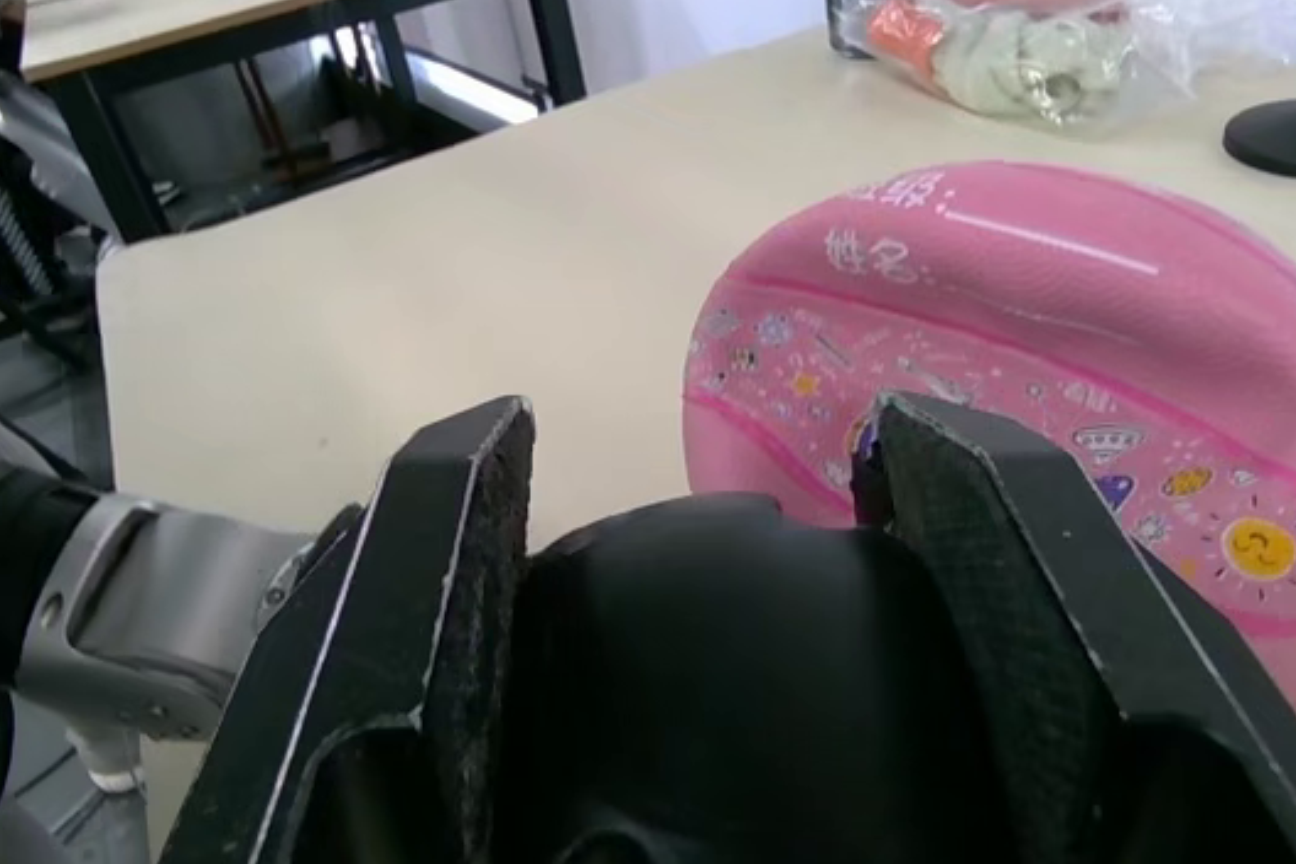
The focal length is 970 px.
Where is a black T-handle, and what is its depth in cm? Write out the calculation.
Pixel: (698, 705)
Endpoints: (509, 727), (983, 727)
Size in the image = 983 - 509 = 474 px
Real size ~ 3.4 cm
Distance = focal length * real size / size in the image = 970 * 3.4 / 474 = 7.0 cm
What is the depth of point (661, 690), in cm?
6.8
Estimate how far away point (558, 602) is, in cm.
7.9
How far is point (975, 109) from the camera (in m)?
0.646
